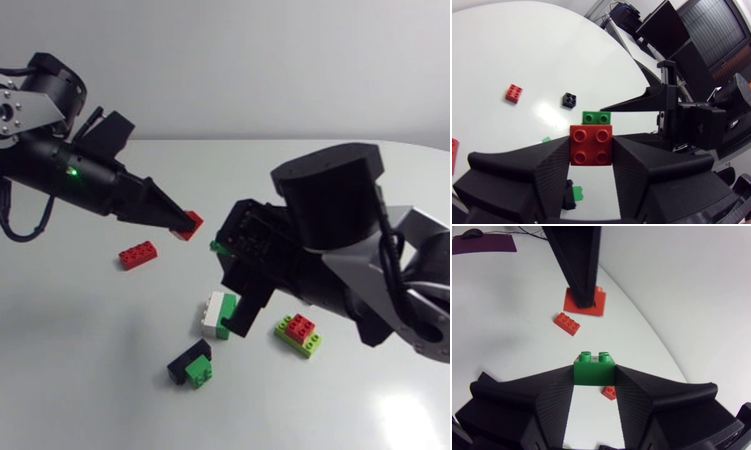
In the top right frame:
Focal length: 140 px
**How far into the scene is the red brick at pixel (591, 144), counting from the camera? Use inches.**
4.0 inches

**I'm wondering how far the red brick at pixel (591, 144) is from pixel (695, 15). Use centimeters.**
262.7 centimeters

